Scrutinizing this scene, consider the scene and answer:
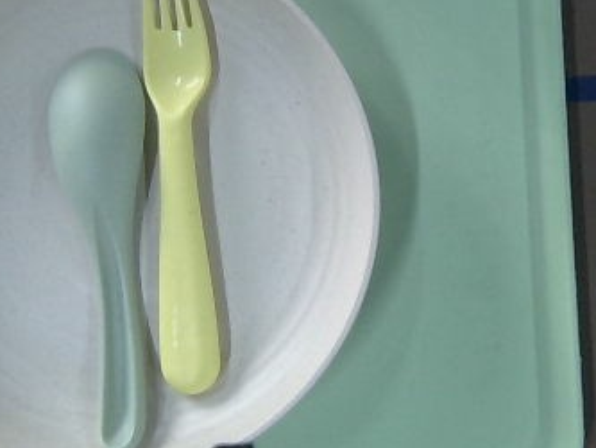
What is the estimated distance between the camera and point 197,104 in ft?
1.053

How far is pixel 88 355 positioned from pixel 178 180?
0.079 m

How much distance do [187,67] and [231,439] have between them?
0.139 metres

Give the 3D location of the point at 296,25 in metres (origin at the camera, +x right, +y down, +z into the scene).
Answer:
(-0.001, -0.073, 0.307)

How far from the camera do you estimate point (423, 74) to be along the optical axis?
316mm

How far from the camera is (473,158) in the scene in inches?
12.40

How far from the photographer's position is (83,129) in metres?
0.316

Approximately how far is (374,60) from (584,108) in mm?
84

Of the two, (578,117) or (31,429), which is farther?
(31,429)

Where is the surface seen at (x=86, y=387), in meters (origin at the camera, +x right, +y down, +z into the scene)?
(-0.081, 0.063, 0.341)

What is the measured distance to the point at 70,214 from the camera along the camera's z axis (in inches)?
13.01

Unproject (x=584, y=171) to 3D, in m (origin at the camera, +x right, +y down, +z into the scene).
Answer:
(0.110, -0.020, 0.311)

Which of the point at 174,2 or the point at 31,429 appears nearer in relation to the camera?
the point at 174,2

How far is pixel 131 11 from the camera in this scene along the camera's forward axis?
1.059 feet

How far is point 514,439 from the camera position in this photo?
317mm

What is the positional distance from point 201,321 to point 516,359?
12.0 centimetres

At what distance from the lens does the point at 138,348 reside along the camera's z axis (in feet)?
1.082

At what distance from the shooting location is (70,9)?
32.4 cm

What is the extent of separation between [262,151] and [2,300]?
0.115 meters

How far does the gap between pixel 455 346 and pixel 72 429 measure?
5.89 inches
